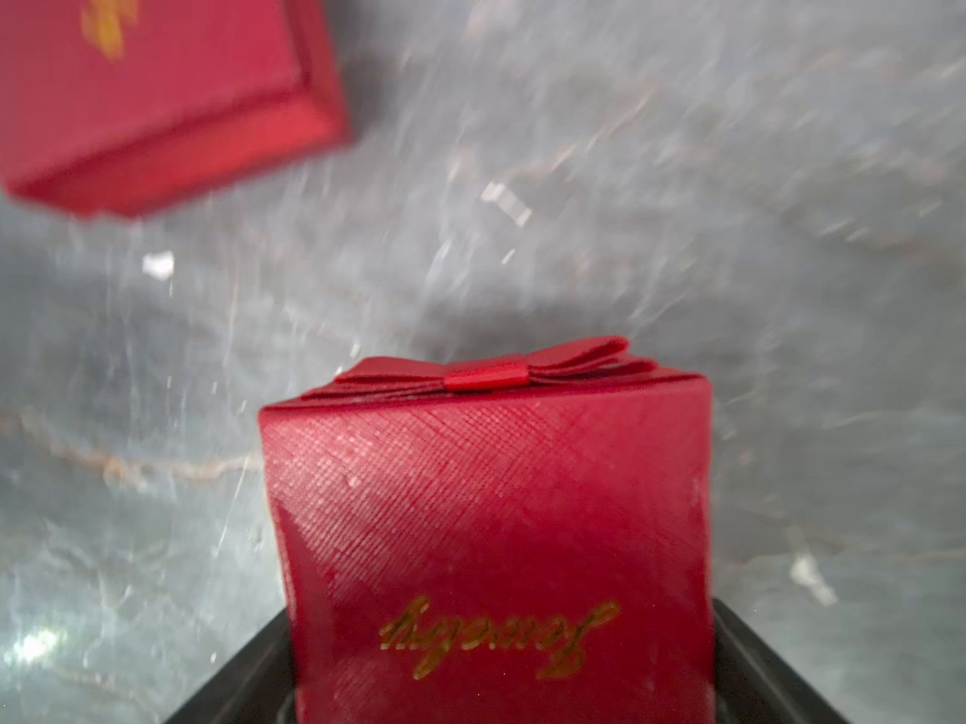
Query: relative position of the bow at (546,371) wrt fingertips in gripper coords
Report lengths in inches. Answer in JSON. Count left and down and forward as positive.
Result: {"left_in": -0.3, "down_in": -2.1, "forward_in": 0.4}
Query: What three-part shift, in the hand's frame, reaches the red jewelry box at (492,496), in inches? Answer in JSON. Use signs: + is left and down and forward.
Result: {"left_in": 0.1, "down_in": -1.5, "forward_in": -0.2}
